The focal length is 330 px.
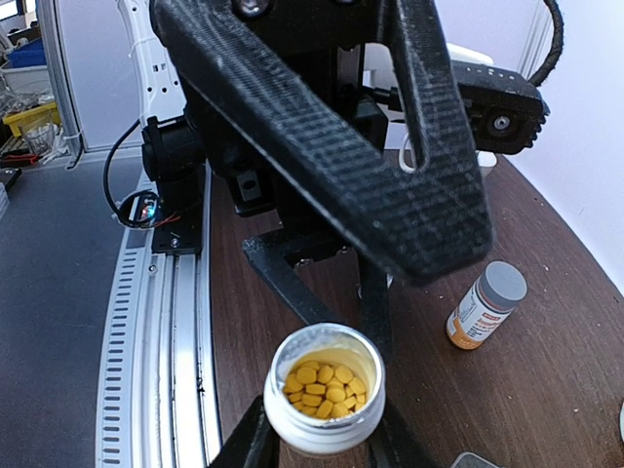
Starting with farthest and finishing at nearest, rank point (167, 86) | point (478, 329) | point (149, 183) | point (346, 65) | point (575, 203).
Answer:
point (575, 203), point (149, 183), point (167, 86), point (478, 329), point (346, 65)

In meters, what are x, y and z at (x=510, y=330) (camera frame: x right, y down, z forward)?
(0.259, 0.132, 0.378)

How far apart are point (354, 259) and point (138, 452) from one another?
1.131ft

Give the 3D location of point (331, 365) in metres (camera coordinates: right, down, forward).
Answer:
(0.003, 0.029, 0.069)

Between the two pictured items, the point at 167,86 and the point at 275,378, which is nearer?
the point at 275,378

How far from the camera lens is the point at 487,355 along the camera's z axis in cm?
35.0

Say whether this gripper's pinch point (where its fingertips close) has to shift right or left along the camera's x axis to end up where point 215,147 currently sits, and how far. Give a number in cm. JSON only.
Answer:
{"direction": "left", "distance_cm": 3.4}

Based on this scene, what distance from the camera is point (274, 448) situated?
0.075 meters

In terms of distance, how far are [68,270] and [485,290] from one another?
506 mm

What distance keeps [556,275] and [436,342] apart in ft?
0.952

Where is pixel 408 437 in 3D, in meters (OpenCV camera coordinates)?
(0.022, 0.049, 0.066)

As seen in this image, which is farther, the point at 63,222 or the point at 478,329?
the point at 63,222

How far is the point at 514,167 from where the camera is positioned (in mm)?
713

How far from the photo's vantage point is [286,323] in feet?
1.183

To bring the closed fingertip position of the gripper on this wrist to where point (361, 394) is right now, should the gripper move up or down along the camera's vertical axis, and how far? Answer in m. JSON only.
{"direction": "up", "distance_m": 0.019}

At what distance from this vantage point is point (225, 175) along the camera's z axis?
11.3 cm

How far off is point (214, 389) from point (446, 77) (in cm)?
32.9

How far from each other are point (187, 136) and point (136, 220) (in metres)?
0.168

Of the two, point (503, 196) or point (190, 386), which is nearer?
point (190, 386)

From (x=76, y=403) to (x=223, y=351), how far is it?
176mm

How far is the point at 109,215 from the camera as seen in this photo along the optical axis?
439 mm

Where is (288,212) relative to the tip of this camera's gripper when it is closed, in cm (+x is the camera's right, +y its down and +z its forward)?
(-1.5, -6.3, 5.7)

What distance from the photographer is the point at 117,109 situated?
530 millimetres

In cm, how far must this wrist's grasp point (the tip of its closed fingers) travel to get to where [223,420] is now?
23.7

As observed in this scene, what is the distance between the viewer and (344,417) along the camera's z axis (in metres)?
0.056

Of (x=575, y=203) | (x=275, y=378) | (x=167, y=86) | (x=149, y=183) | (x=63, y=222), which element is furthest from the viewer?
(x=575, y=203)

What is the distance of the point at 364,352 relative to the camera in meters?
0.066
